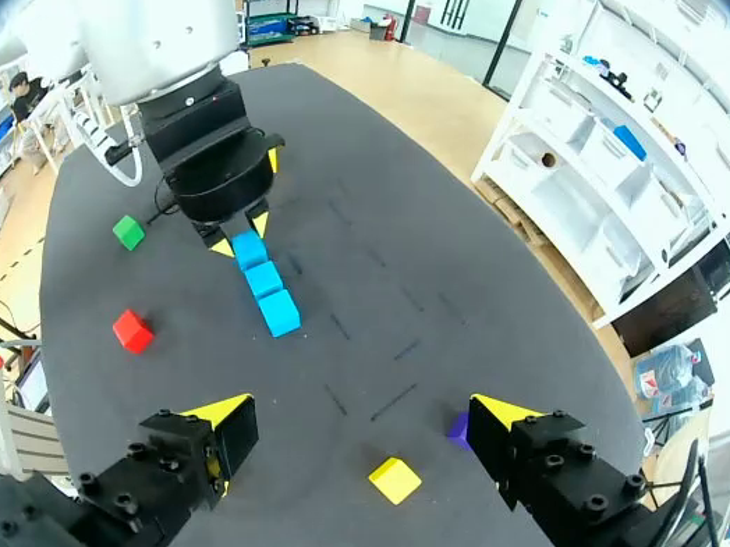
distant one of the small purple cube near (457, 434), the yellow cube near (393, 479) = the small purple cube
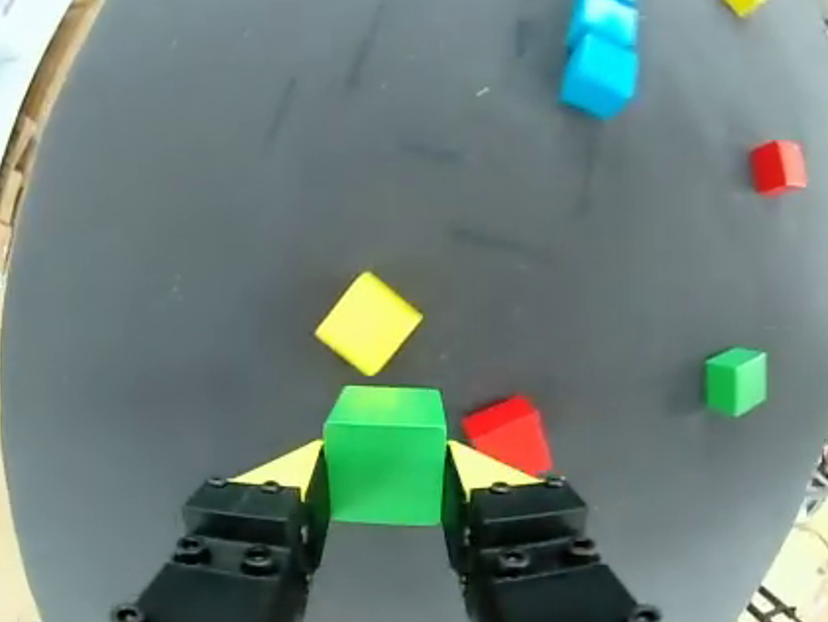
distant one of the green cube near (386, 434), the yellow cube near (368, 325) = the yellow cube
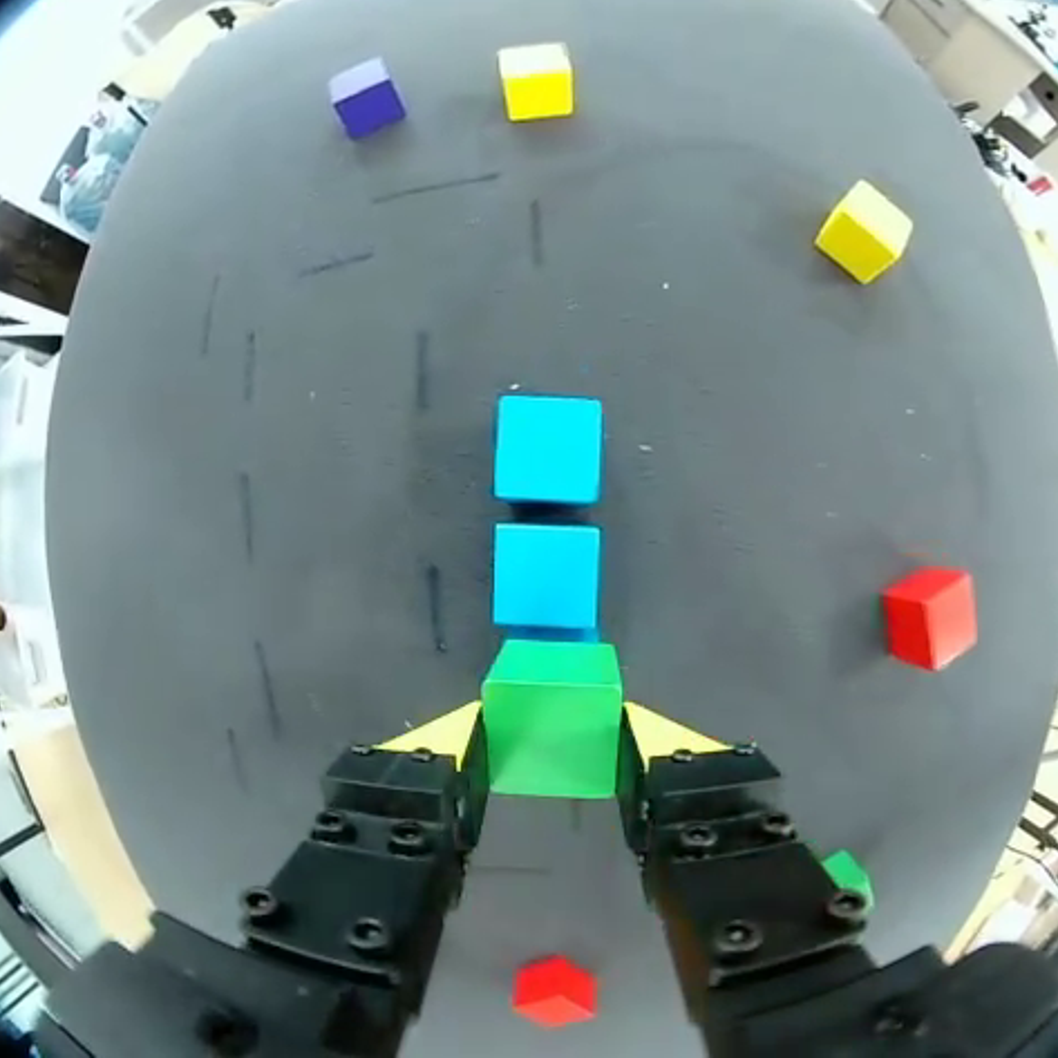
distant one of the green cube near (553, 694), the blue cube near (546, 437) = the blue cube
